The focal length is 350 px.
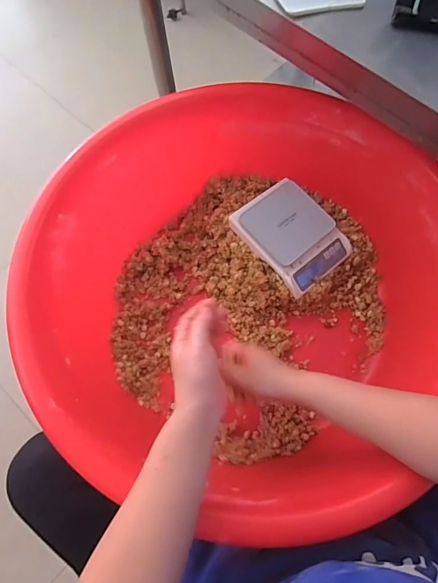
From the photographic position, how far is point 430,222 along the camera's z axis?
0.54 m

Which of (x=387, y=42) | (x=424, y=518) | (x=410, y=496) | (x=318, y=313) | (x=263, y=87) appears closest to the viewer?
(x=410, y=496)

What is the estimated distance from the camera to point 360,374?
0.60 metres

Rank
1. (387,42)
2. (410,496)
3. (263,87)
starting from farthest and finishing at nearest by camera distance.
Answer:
(263,87)
(387,42)
(410,496)

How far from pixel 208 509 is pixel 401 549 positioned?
8.57 inches

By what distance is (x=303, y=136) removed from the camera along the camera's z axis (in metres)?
0.61

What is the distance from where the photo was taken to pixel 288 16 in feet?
1.49

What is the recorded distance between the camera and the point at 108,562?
31.2cm

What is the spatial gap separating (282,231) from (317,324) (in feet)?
0.59

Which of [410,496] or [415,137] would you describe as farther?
[415,137]

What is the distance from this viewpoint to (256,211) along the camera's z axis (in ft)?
1.99

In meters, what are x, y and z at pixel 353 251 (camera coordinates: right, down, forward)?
(0.247, -0.074, 0.644)

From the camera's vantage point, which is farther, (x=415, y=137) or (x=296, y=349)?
(x=296, y=349)

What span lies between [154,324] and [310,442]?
1.052ft

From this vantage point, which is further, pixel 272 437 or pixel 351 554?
pixel 272 437

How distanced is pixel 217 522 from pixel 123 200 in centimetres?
49.0

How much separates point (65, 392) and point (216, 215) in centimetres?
38.5

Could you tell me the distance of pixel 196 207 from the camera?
2.267 feet

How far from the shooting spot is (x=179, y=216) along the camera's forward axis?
0.70 m

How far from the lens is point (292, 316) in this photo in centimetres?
63.7

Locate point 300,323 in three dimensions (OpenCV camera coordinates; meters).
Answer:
(0.147, 0.057, 0.636)

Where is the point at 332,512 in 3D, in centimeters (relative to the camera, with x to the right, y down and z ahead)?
(12.1, 23.5, 37.2)

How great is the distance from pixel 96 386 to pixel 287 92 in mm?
530
